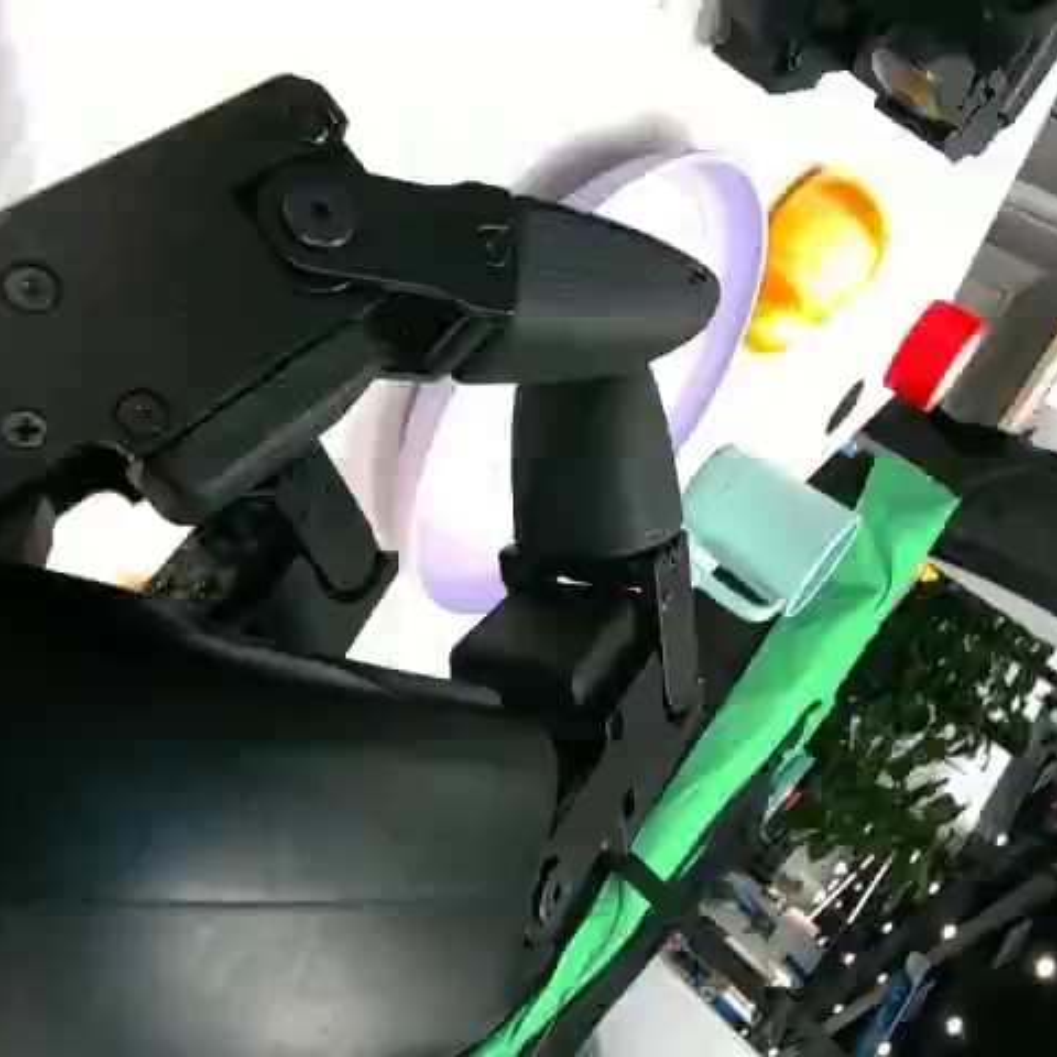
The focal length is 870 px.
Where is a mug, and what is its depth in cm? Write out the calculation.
Location: (758, 522)
Endpoints: (717, 601), (791, 479)
Apparent size = √((791 − 717)² + (601 − 479)²) = 143 px
True size ≈ 9.0 cm
Depth = focal length × true size ÷ apparent size = 870 × 9.0 ÷ 143 = 54.8 cm
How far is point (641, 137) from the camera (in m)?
0.286
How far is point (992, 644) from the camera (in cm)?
375.8
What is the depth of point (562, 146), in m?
0.257
